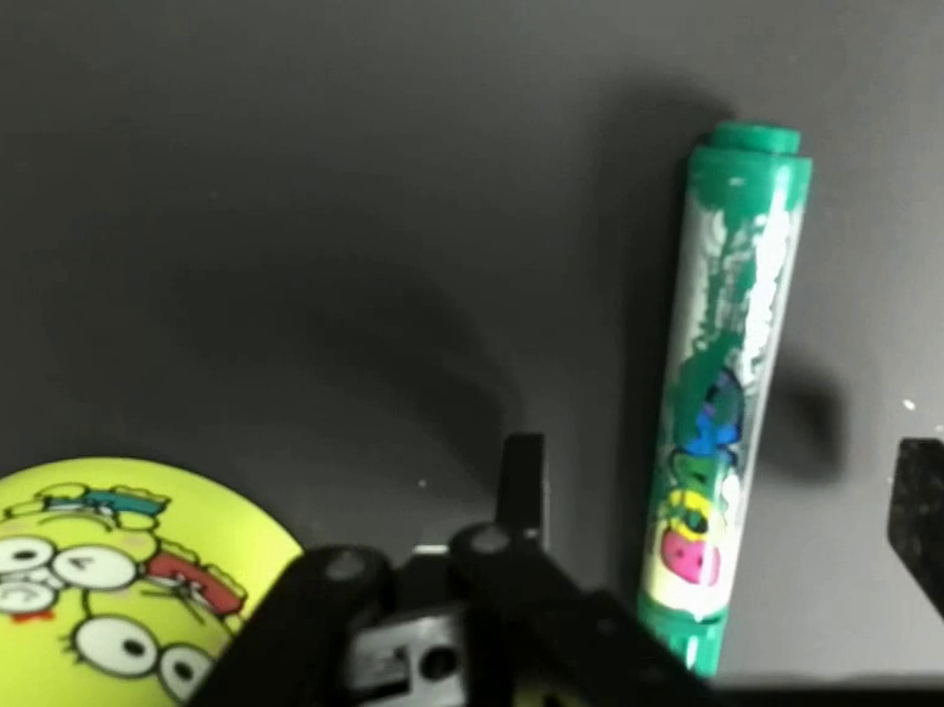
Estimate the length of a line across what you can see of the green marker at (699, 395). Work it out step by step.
Actual size ≈ 1.8 cm
Edge pixels: (663, 390), (766, 406)
Apparent size = √((766 - 663)² + (406 - 390)²) = 104 px
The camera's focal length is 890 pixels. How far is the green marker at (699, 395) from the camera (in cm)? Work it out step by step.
Depth = focal length × actual size / apparent size = 890 × 1.8 / 104 = 15.4 cm
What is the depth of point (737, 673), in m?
0.19
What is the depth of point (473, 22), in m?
0.15
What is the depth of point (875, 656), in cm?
19.0
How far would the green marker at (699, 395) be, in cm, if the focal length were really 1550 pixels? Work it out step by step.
Depth = focal length × actual size / apparent size = 1550 × 1.8 / 104 = 26.8 cm
